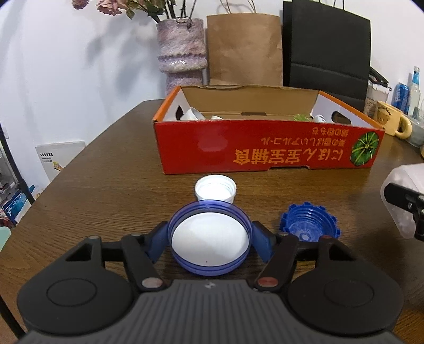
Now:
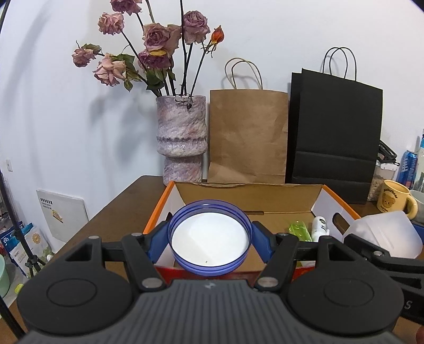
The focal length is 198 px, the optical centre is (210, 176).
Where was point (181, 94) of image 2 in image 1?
[181, 17]
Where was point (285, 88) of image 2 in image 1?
[277, 14]
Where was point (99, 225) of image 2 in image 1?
[108, 137]
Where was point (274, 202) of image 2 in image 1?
[275, 104]
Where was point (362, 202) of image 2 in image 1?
hidden
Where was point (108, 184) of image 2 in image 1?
[109, 118]
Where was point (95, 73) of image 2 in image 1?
[100, 5]
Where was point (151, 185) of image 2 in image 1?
[154, 105]
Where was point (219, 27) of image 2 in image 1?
out of view
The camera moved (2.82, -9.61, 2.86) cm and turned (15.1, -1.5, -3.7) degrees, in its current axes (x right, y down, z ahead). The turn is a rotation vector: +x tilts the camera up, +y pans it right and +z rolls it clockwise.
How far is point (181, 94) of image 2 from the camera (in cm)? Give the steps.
Match in image 1: (181, 17)
Lens distortion: too large to triangulate
Depth: about 42.3 cm
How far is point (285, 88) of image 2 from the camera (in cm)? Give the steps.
Match in image 1: (277, 14)
Lens distortion: too large to triangulate
Depth: about 48.8 cm
